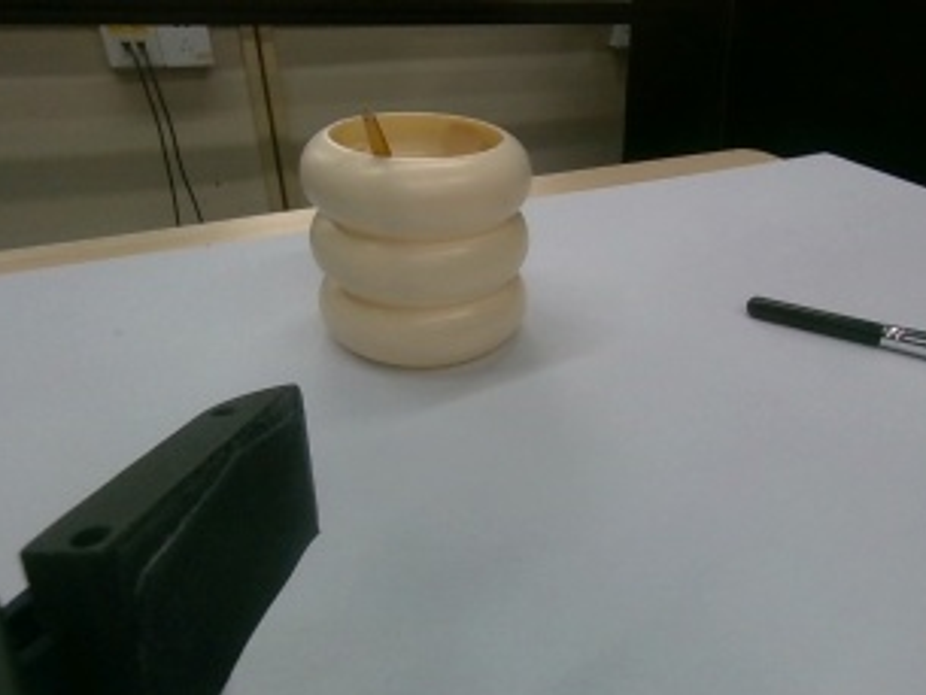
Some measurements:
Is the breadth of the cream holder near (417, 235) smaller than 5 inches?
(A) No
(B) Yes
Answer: B
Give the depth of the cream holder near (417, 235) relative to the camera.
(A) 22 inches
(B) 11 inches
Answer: B
